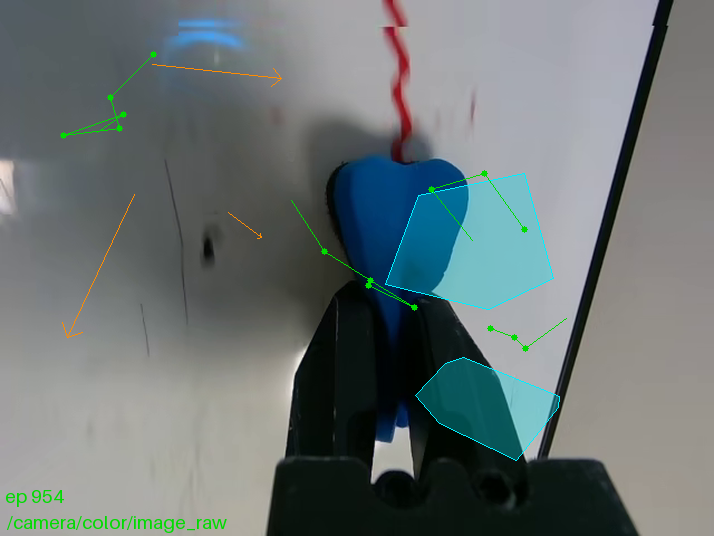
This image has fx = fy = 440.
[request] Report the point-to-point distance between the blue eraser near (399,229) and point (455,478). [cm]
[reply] 6.3
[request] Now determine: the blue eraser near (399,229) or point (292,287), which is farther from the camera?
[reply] point (292,287)
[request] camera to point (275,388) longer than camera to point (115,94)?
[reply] yes
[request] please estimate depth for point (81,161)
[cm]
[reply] 10.3
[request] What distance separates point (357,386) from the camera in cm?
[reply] 8.3
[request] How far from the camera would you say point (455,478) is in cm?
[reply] 6.3
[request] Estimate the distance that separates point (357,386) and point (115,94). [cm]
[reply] 8.6
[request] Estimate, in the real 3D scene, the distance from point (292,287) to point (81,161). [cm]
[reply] 6.7
